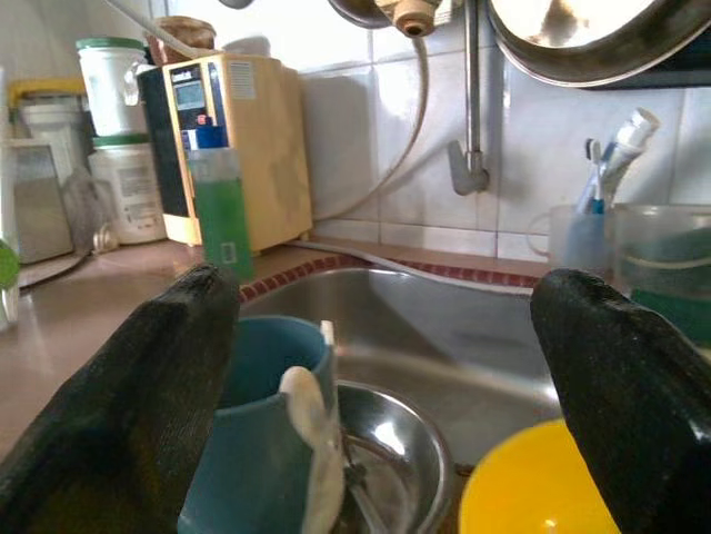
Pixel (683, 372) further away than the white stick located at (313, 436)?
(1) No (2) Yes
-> 1
